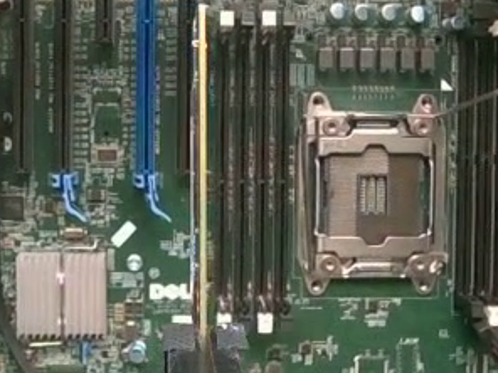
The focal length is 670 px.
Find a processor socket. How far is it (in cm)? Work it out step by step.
Position in the image: (374, 175)
Edges: (371, 113), (371, 278)
Size in the image = 278 − 113 = 165 px
Actual size ≈ 8.4 cm
Distance = focal length × actual size / size in the image = 670 × 8.4 / 165 = 34.1 cm
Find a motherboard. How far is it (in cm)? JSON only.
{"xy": [236, 150], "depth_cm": 33.6}
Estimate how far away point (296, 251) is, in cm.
33.9
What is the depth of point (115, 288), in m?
0.34
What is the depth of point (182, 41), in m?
0.33
